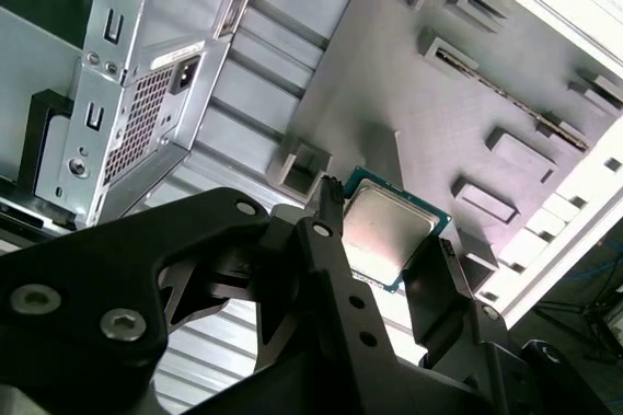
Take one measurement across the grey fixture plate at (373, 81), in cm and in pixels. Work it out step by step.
Real size ≈ 21.6 cm
Edge pixels: (330, 43), (576, 164)
Size in pixels = √((576 - 330)² + (164 - 43)²) = 274 px
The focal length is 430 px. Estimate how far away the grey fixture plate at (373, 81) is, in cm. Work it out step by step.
Distance = focal length × real size / size in pixels = 430 × 21.6 / 274 = 33.9 cm
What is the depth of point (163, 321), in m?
0.072
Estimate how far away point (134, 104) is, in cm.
23.3
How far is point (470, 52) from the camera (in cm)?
30.9
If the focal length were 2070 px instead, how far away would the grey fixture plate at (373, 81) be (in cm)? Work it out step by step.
Distance = focal length × real size / size in pixels = 2070 × 21.6 / 274 = 163.2 cm
